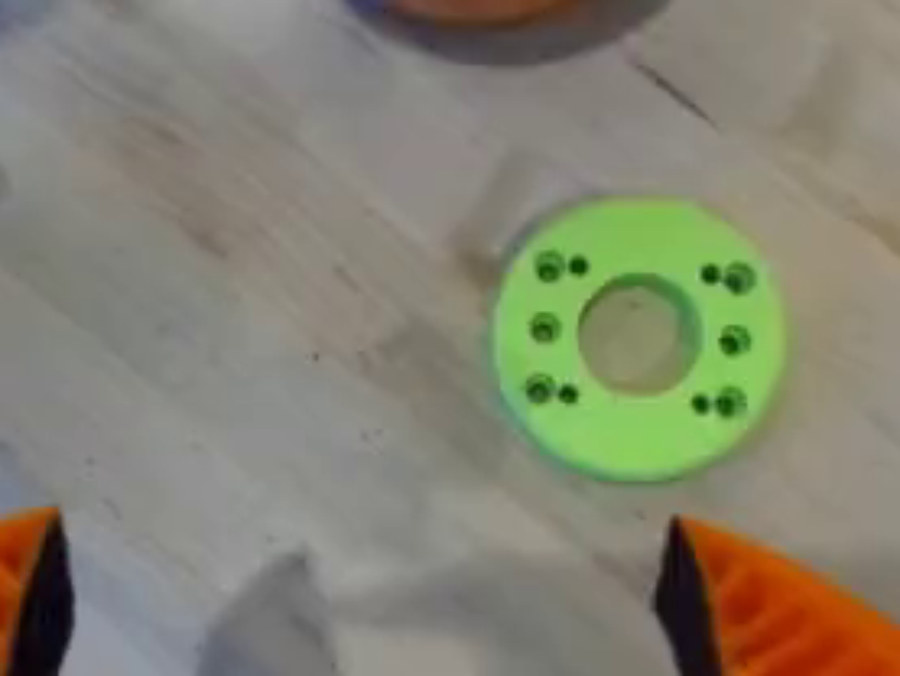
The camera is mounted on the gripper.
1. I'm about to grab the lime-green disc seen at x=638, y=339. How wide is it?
About 3.5 inches.
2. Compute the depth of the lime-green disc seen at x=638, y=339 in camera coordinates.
Roughly 15.0 inches from the viewpoint.
